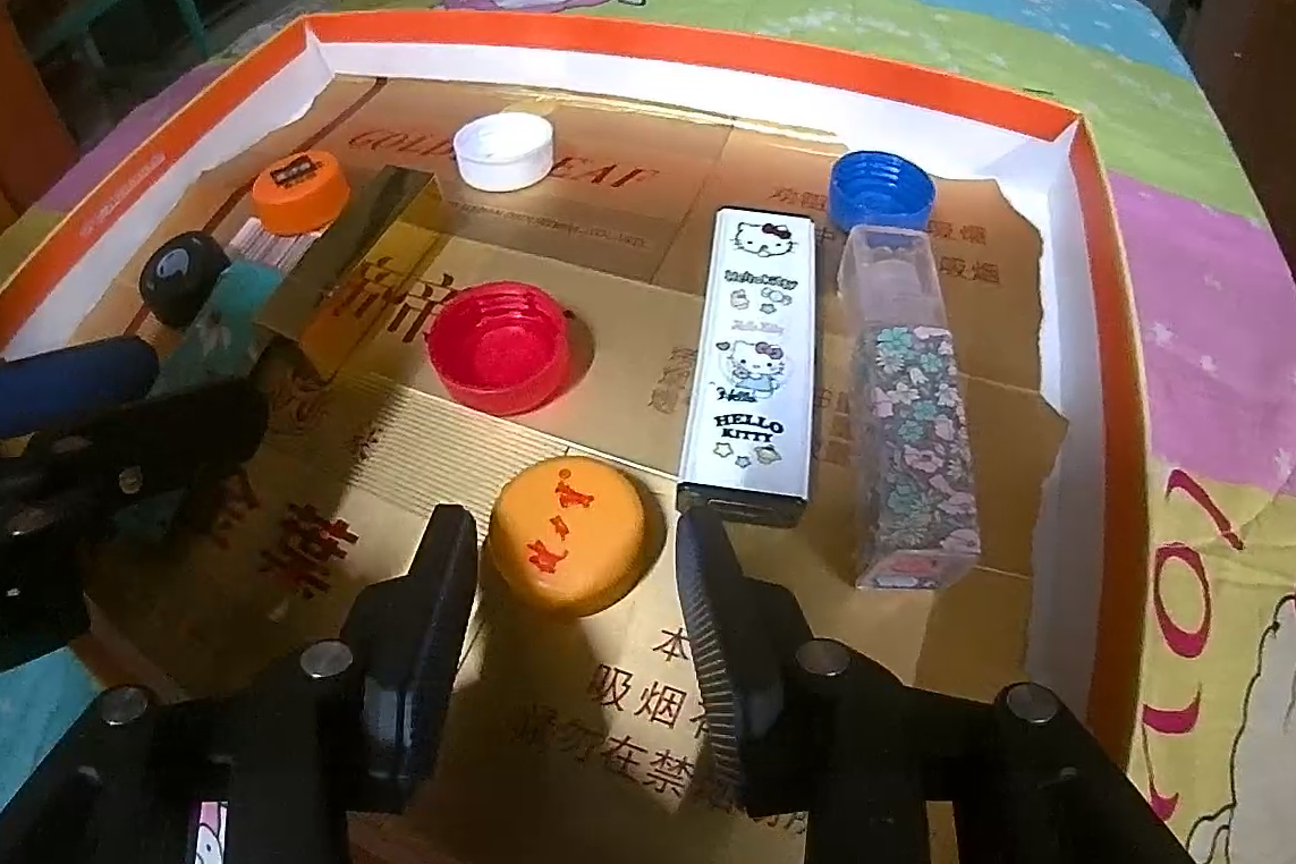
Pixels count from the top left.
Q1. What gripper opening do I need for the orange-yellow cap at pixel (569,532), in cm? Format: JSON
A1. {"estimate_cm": 3.1}

